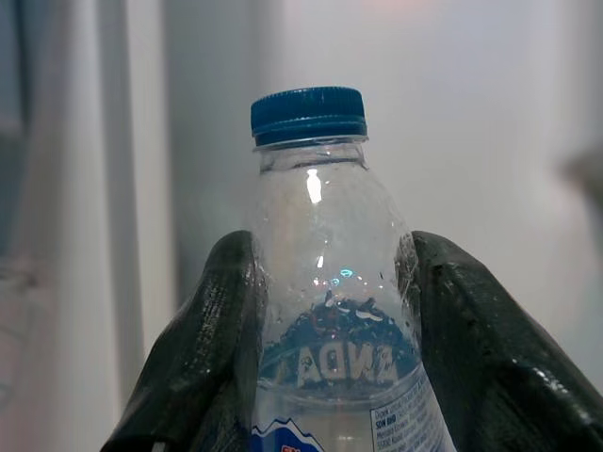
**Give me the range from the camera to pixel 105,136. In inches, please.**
7 inches

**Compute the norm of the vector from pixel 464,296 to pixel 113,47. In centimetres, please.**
19 centimetres

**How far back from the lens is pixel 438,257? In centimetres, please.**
8 centimetres

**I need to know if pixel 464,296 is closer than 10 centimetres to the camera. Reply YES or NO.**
YES

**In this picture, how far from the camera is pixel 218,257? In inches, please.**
3 inches

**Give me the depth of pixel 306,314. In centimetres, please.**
8 centimetres

